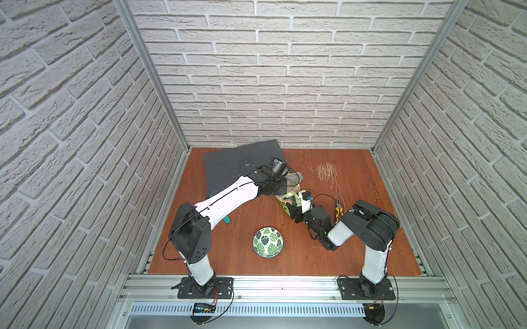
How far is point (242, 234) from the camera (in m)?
0.893
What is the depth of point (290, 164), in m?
1.148
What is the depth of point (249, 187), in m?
0.574
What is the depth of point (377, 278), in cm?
62.1
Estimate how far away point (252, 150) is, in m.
1.221
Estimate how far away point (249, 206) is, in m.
0.981
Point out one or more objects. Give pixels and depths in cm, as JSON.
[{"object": "leaf pattern breakfast bowl", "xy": [268, 242], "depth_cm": 85.8}, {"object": "aluminium front rail", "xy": [269, 289], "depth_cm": 77.4}]
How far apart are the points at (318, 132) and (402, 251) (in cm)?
71.5
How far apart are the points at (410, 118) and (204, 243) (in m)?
1.062
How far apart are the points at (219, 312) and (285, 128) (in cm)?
91.6
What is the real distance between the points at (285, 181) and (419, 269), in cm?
66.0
